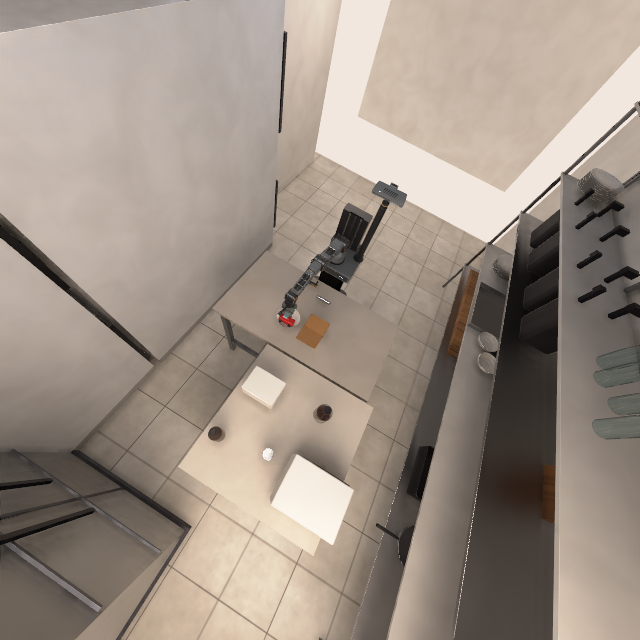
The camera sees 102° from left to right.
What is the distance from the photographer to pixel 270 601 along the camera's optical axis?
1847 millimetres

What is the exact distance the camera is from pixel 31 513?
1.130 m

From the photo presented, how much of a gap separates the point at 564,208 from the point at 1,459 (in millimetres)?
3853

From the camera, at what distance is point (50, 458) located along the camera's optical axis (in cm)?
168.0

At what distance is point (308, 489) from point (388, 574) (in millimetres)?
1022

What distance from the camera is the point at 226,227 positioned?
2224 mm

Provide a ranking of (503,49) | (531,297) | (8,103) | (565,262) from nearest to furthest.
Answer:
(8,103) → (565,262) → (531,297) → (503,49)

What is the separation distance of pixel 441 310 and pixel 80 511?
12.079 feet

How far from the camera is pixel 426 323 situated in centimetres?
327.5

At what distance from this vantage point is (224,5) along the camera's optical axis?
4.090 feet

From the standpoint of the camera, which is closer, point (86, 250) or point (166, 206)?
point (86, 250)

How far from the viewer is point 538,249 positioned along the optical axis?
6.754ft

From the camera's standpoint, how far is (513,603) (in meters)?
1.076

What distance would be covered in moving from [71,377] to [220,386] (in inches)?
42.28

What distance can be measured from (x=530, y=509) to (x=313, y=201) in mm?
3972

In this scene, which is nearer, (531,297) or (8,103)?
(8,103)

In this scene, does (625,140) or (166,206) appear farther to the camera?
(625,140)

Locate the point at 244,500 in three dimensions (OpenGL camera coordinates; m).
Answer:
(-0.408, -0.976, -1.392)

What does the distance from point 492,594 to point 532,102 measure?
6.169m

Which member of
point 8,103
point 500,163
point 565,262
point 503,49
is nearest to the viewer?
point 8,103

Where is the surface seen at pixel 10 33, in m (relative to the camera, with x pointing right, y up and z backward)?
(-0.903, 0.836, -0.751)

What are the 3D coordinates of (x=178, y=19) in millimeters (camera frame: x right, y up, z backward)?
(-608, 1292, -1107)

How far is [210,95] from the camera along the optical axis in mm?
1431
